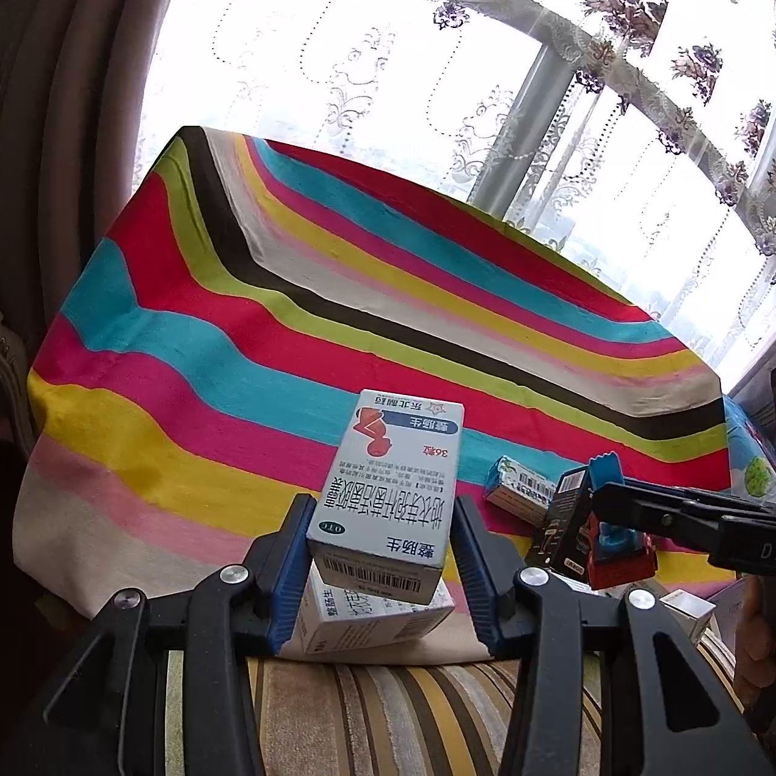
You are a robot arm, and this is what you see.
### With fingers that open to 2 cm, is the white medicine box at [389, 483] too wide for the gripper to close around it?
Yes.

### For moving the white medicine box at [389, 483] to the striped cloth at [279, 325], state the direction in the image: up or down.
Up.

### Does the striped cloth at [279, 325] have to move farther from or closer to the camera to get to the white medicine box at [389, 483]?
Closer.

